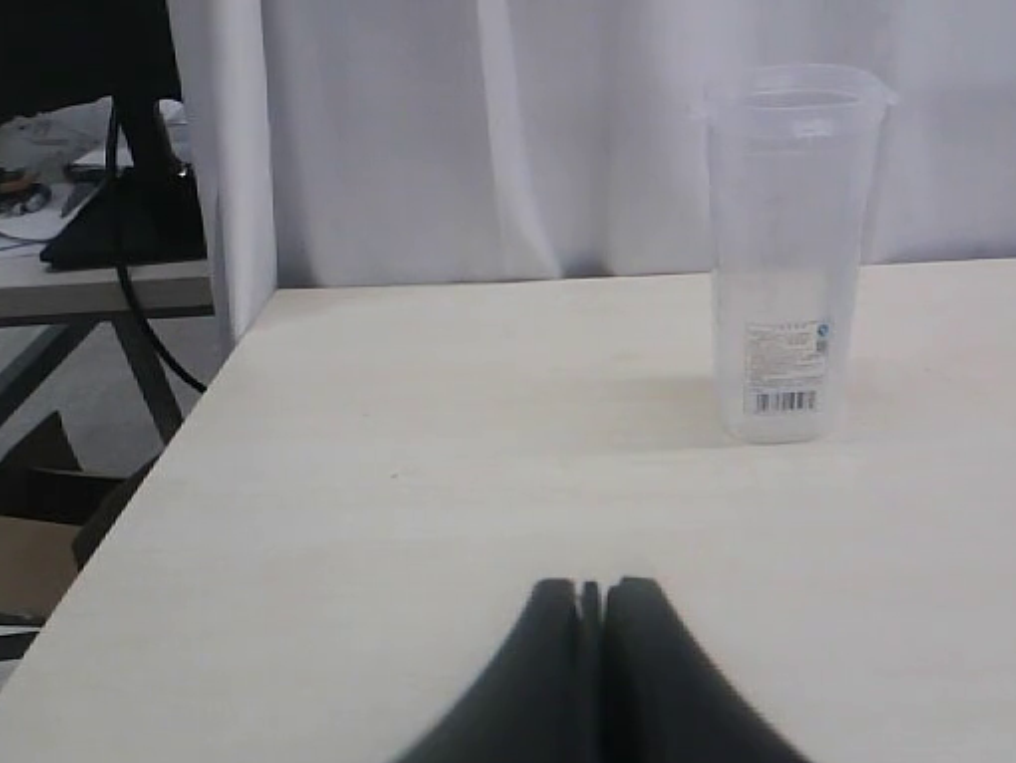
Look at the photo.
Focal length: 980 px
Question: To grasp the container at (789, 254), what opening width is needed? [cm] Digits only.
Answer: 6.8

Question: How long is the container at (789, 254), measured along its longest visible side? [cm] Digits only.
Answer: 18.3

